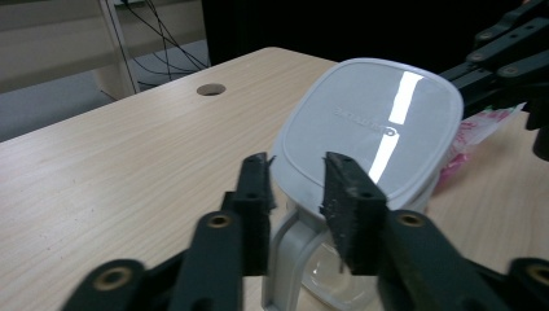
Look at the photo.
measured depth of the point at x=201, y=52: 1786 millimeters
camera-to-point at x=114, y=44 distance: 1413 millimeters
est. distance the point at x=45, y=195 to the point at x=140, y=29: 1469 millimeters
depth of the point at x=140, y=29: 1472 millimeters
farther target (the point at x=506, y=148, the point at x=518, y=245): the point at x=506, y=148
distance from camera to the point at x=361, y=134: 139 millimeters
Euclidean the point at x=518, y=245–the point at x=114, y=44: 1682 millimeters
